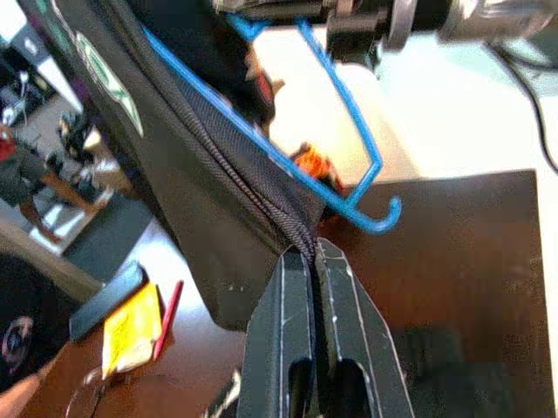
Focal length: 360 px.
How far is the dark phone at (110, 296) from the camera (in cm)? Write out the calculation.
Real size ≈ 19.0 cm
Edges: (69, 334), (142, 268)
Size in pixels = √((142 − 69)² + (334 − 268)²) = 98 px
Distance = focal length × real size / size in pixels = 360 × 19.0 / 98 = 69.8 cm
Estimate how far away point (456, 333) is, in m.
0.320
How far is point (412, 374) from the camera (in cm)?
30.3
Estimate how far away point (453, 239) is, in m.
0.422
